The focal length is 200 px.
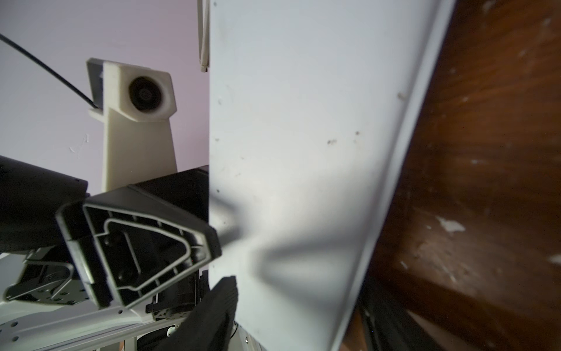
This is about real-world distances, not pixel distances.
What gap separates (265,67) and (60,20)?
2.645ft

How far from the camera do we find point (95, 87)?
0.433 feet

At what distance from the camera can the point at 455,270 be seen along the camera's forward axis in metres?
0.063

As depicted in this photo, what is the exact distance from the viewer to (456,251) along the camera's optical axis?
63 mm

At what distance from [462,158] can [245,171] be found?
80 millimetres

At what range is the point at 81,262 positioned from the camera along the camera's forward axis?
124 mm

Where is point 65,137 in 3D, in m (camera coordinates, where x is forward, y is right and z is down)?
(0.563, -0.635, -0.104)

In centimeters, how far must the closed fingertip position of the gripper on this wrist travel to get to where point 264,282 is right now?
1.9

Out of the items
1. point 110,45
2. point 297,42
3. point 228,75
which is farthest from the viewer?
point 110,45

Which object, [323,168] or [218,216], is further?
[218,216]

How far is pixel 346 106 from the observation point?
0.191ft

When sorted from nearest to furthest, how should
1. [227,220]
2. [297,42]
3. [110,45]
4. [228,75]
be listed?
[297,42] → [228,75] → [227,220] → [110,45]

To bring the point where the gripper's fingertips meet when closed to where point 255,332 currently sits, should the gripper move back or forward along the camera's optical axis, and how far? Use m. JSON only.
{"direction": "forward", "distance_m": 0.025}

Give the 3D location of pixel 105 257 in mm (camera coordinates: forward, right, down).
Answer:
(117, -108, 45)

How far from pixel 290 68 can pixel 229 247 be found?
0.327 feet

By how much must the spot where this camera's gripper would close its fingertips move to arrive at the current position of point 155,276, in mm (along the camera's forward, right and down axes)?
(18, -76, 3)

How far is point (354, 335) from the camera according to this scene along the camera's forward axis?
0.101 meters

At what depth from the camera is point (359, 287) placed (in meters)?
0.082

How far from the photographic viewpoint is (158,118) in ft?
0.477

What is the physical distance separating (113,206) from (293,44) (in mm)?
120

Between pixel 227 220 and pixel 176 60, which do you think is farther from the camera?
pixel 176 60

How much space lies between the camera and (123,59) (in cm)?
57.0

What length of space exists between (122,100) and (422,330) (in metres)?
0.183

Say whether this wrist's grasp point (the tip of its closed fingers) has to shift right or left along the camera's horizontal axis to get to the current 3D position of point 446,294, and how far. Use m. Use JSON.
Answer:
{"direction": "right", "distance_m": 0.053}

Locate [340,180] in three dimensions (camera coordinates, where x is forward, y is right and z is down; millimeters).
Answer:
(66, 18, 1)

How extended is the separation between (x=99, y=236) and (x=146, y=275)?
0.114 ft
